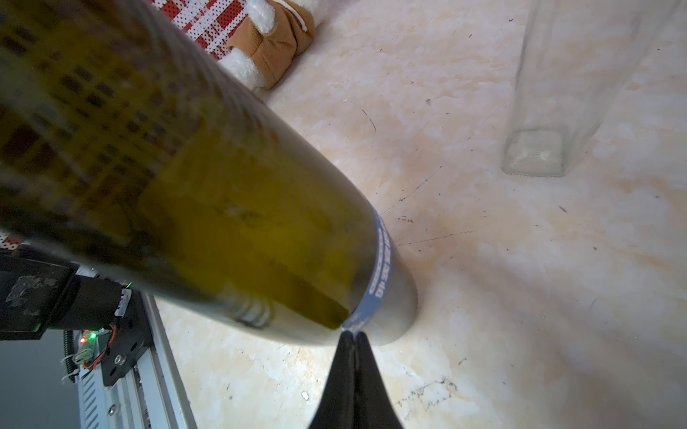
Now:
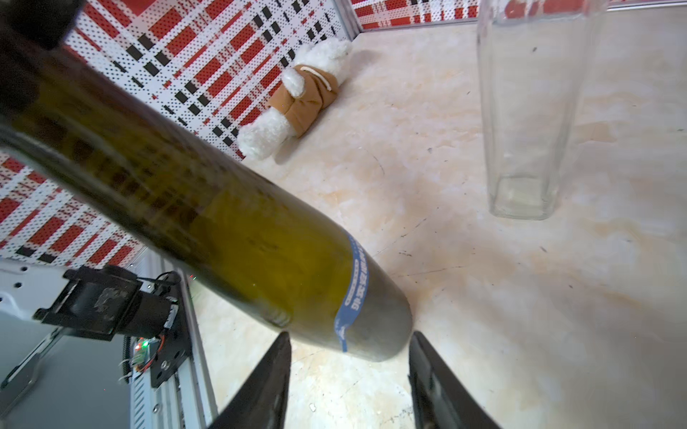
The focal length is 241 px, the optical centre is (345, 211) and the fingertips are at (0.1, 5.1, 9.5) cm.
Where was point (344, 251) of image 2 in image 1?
[363, 216]
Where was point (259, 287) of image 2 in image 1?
[228, 276]
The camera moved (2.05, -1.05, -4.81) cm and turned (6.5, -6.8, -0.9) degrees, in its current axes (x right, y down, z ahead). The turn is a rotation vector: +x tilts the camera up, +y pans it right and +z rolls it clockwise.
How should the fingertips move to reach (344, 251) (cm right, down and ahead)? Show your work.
Match in image 1: (363, 216)
Lens distortion: small
Corrected for the turn = (363, 216) rotated by (-6.5, 6.8, 0.9) degrees = (392, 244)
Disparity in x = 392 - 344 = 48 px
Pixels from centre = 392 - 345 = 47 px
Depth = (focal length * move right - pixels from centre * move ahead) / disparity = (241 * 2.05 - 47 * (-4.81)) / 48 = (494.05 - (-226.07)) / 48 = 720.12 / 48 = 15.0 cm
Right of the camera ~ -0.1 cm
Down from the camera ~ 2.3 cm
Offset = (right, down, depth) - fingertips = (-0.1, 2.3, 15.0) - (0.1, 5.1, 9.5) = (-0.2, -2.8, 5.5) cm
Would closing now pinch that exact spot? no
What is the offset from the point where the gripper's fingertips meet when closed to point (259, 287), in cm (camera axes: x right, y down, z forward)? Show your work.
Match in image 1: (228, 276)
Lens distortion: small, but non-square pixels can throw off triangulation
Depth ~ 11.1 cm
Right of the camera ~ -4.0 cm
Down from the camera ~ 3.3 cm
Offset = (right, down, depth) - fingertips = (-4.0, 3.3, 11.1) - (0.1, 5.1, 9.5) = (-4.1, -1.8, 1.6) cm
Would closing now pinch that exact spot? no
